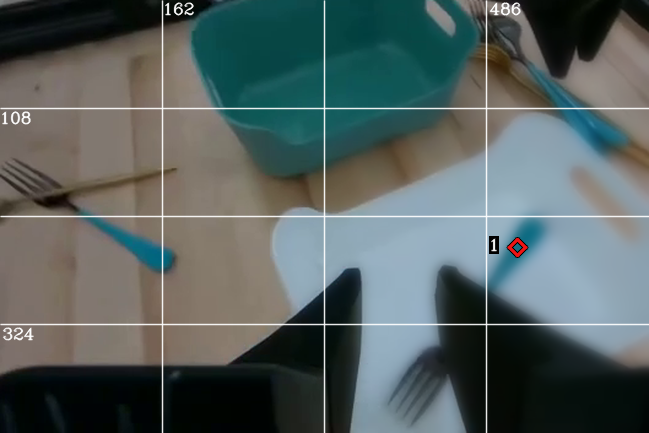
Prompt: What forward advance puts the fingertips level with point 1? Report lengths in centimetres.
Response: 16.4 centimeters

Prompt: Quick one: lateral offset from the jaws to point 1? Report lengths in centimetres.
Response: 9.8 centimeters right

